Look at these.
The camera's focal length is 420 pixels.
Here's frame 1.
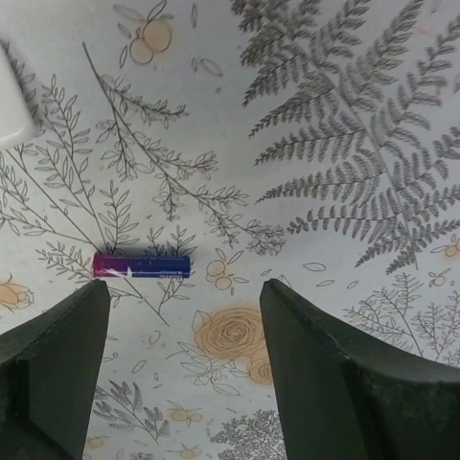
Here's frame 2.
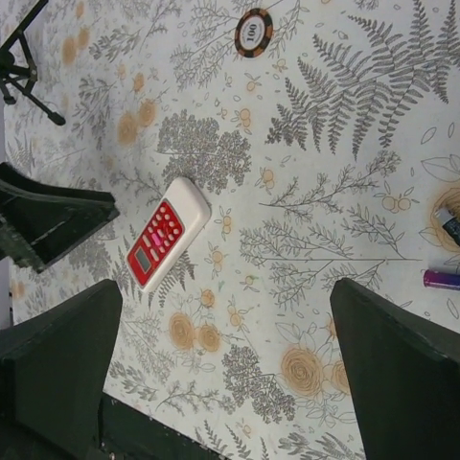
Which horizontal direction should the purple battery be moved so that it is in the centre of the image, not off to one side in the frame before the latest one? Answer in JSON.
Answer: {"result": "right"}
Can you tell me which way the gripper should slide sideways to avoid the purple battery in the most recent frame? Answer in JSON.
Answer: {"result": "left"}
